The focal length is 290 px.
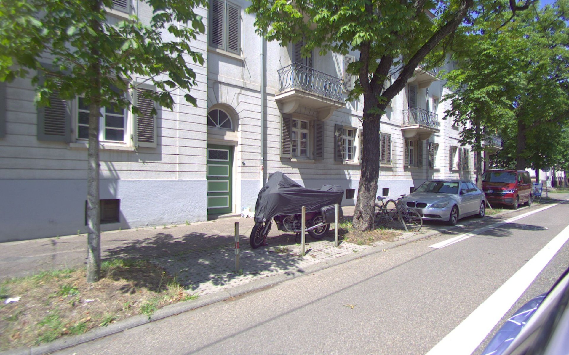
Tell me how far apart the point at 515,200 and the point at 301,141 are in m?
11.0

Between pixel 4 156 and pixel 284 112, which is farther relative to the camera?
pixel 284 112

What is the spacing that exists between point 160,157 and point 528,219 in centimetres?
1267

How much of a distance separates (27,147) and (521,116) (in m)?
25.2

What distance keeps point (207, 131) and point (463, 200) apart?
8.69 metres

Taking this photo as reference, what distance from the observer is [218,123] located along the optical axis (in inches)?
398

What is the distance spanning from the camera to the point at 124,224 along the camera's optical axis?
7.57 metres

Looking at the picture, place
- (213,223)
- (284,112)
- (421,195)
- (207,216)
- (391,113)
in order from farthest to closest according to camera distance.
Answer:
1. (391,113)
2. (284,112)
3. (421,195)
4. (207,216)
5. (213,223)

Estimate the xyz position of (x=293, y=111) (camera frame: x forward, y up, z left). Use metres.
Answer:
(11.82, 2.41, -0.52)

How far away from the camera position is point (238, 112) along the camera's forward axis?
10174 millimetres

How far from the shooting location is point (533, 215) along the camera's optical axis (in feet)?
38.6

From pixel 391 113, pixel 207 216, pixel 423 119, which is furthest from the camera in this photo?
pixel 423 119

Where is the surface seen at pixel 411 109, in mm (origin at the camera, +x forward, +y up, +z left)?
(18429, 3915, -8204)

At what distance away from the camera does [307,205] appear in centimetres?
632

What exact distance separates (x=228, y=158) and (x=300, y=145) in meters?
3.50

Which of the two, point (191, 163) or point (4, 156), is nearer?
point (4, 156)

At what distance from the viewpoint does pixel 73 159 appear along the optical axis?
273 inches

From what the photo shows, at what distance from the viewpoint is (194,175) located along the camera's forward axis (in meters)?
8.84

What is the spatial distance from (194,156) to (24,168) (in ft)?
12.7

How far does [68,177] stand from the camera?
686cm

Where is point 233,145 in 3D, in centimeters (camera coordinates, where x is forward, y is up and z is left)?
(1037, 95, 165)

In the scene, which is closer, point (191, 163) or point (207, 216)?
point (191, 163)

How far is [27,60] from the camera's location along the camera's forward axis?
290 cm
